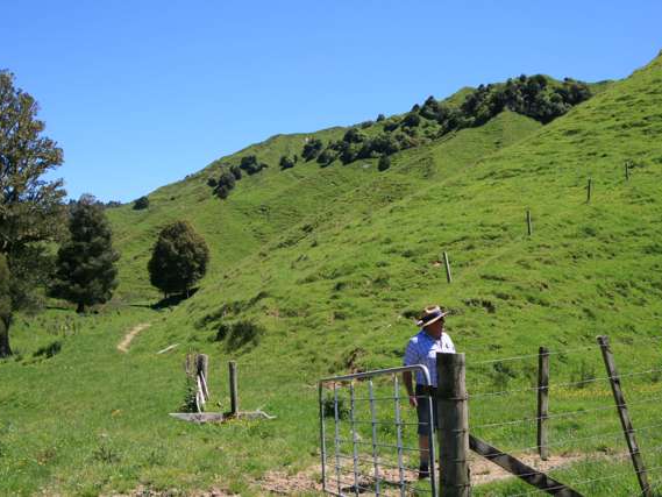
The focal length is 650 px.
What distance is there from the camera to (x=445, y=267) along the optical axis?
116 feet

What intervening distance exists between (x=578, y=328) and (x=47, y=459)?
1993 cm

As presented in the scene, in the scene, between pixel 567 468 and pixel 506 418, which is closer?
pixel 567 468

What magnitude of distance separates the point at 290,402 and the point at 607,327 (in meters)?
13.3

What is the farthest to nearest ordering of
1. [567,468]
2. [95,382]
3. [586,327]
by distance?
1. [95,382]
2. [586,327]
3. [567,468]

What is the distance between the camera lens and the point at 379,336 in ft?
89.4

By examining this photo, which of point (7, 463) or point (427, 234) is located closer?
point (7, 463)

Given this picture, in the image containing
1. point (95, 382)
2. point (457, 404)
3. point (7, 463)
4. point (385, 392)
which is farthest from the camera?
point (95, 382)

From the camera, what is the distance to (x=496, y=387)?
68.5ft

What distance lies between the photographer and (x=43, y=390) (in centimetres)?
3030

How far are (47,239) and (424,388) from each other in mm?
43784

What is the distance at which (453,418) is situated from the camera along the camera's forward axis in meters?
6.25

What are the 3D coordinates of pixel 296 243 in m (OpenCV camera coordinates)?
(-3.34, -0.44, 62.52)

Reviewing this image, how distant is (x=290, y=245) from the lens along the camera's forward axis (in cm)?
6368

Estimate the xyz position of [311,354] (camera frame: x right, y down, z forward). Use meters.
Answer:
(-0.87, 4.65, 28.58)

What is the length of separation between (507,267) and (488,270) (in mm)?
1006

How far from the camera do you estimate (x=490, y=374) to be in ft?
71.7

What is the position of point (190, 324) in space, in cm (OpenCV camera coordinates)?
(-922, 496, 4275)

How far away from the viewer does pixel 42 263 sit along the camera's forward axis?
46882 mm

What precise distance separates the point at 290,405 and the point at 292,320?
13862 millimetres

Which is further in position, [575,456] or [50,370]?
[50,370]

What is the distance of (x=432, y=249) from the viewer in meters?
38.1

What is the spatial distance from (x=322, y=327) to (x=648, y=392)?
16.2 m
